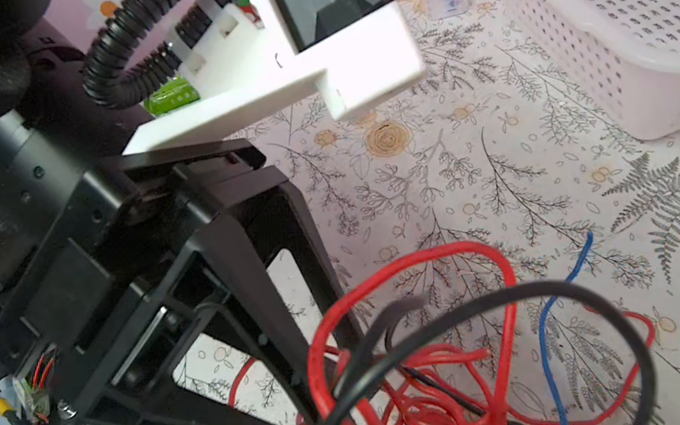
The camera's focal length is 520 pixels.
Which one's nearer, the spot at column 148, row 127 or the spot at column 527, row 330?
The spot at column 148, row 127.

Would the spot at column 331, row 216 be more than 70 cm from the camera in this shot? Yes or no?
No.

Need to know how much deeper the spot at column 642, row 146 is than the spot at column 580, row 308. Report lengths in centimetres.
5.4 cm.

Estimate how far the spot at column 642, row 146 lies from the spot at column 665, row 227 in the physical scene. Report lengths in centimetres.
6.6 cm.

